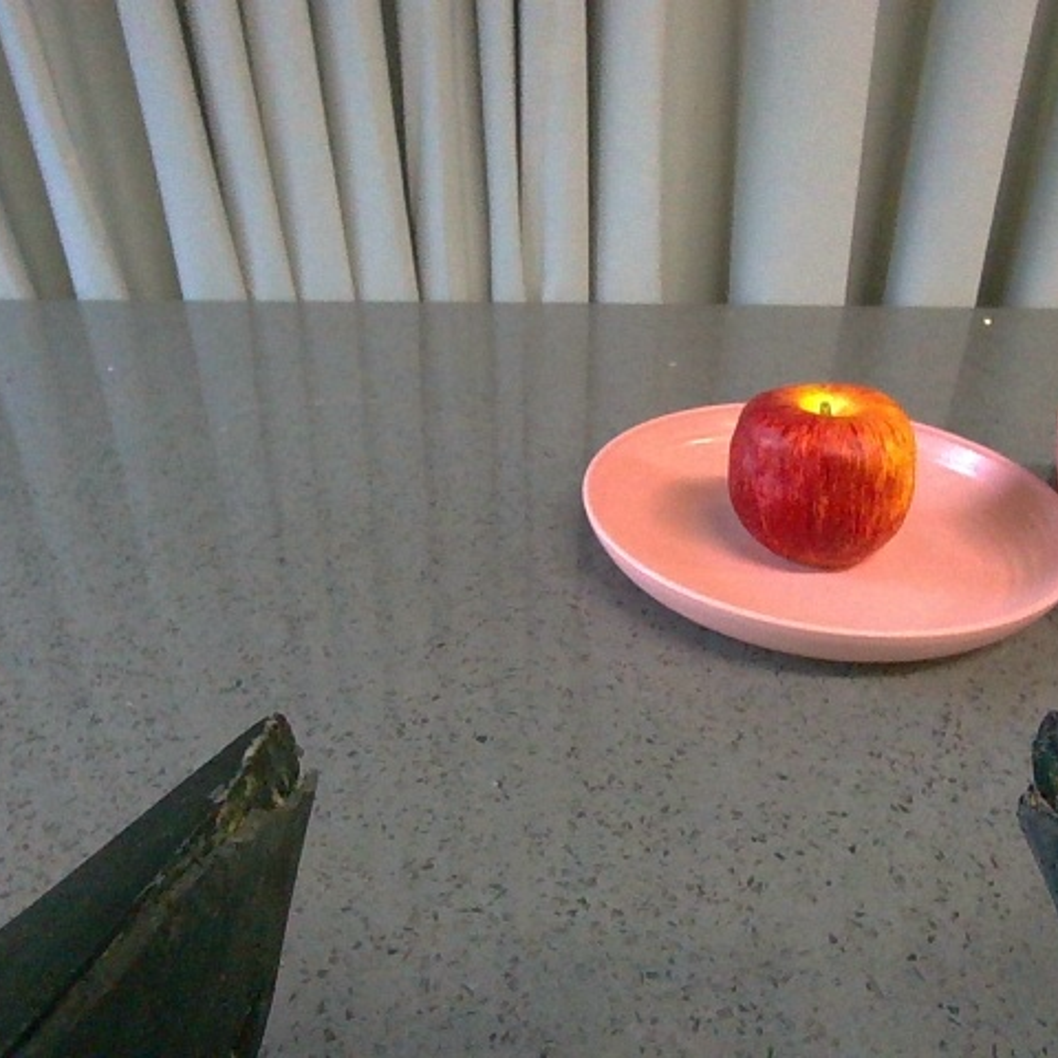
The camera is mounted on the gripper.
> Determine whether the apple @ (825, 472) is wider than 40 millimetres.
yes
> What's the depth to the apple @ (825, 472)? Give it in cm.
around 31.2 centimetres
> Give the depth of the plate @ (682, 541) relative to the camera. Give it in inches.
around 14.5 inches
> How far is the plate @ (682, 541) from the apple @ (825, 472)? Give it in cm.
around 7.5 centimetres
